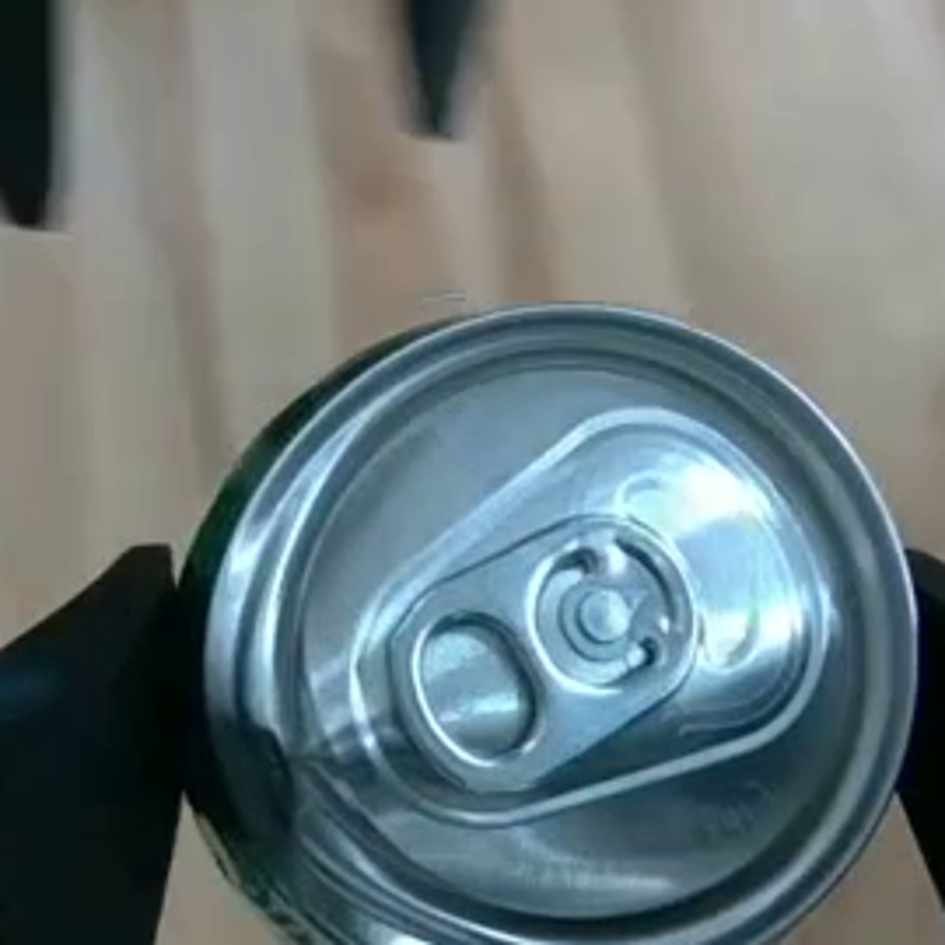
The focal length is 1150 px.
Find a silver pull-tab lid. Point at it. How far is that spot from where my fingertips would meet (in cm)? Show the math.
Where the fingertips would meet: at (571, 611), depth ≈ 10.9 cm
Silver pull-tab lid: at (551, 621), depth ≈ 8.8 cm
Forward = object depth − fingertip depth = 8.8 − 10.9 = -2.1 cm
Right of the fingertips ≈ -0.4 cm
Down from the fingertips ≈ -0.3 cm
Straight-line distance = √(forward² + right² + down²) = √((-2.1)² + (-0.4)² + (-0.3)²) = 2.2 cm
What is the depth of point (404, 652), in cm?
8.5
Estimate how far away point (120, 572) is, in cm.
9.8
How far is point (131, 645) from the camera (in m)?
0.084
